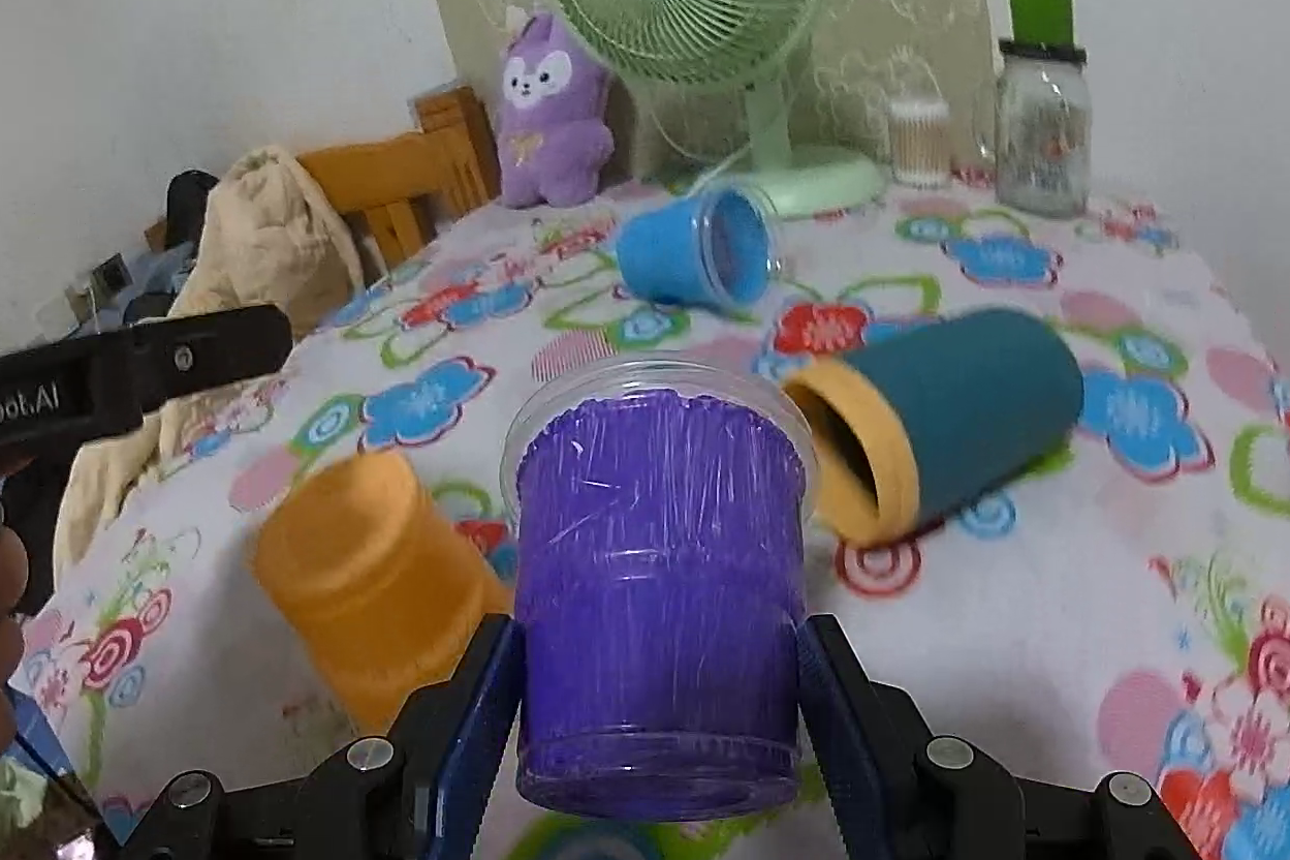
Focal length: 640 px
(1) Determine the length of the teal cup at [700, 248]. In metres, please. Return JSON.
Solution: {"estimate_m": 0.094}
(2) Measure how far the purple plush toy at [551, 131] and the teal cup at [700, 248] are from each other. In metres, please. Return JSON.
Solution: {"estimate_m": 0.353}
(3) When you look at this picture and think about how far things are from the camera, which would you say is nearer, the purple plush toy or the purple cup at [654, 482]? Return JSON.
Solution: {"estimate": "purple cup"}
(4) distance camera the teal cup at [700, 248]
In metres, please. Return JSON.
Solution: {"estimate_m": 0.319}
